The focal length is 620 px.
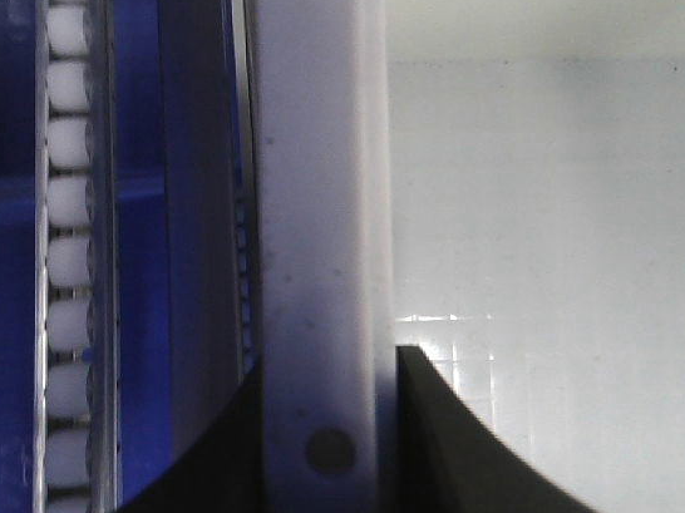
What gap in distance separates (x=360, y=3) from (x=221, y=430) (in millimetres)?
70

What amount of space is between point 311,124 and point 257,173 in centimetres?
1.2

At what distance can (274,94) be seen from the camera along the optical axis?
0.329 feet

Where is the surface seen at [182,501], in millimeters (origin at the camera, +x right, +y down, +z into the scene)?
(-19, 29, 75)

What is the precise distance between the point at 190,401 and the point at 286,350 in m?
0.187

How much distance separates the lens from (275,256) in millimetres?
99

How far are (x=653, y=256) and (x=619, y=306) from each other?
30mm

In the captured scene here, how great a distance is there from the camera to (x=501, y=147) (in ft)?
0.975

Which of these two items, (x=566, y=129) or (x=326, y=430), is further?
(x=566, y=129)

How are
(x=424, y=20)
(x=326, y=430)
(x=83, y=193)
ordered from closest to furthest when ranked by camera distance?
(x=326, y=430)
(x=424, y=20)
(x=83, y=193)

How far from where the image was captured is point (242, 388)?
4.07 inches

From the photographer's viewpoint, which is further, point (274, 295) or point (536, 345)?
point (536, 345)

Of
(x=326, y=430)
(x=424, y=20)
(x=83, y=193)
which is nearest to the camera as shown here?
(x=326, y=430)

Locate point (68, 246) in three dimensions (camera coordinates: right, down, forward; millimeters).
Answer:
(-153, -6, 348)

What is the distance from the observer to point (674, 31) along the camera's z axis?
0.280m

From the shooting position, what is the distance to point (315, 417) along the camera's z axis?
93 mm

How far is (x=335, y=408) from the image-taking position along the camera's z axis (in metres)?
0.094

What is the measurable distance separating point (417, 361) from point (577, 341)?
20.6 cm

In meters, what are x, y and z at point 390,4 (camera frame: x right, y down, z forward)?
(0.019, -0.101, 0.245)

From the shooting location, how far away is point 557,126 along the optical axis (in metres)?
0.299

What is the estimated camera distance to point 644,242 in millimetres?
299

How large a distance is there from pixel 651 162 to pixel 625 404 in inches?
4.57
